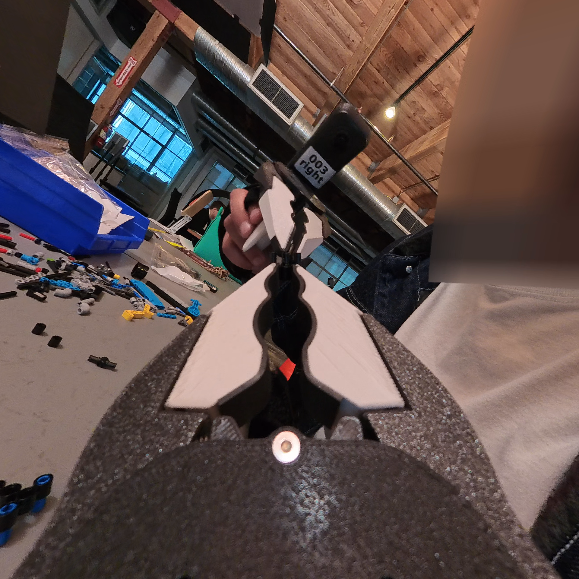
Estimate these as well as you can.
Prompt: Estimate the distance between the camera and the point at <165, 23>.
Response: around 321 centimeters

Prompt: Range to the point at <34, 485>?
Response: around 12 centimeters

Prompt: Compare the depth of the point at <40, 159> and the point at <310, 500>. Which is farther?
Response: the point at <40, 159>

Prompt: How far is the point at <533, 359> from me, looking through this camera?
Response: around 19 centimeters

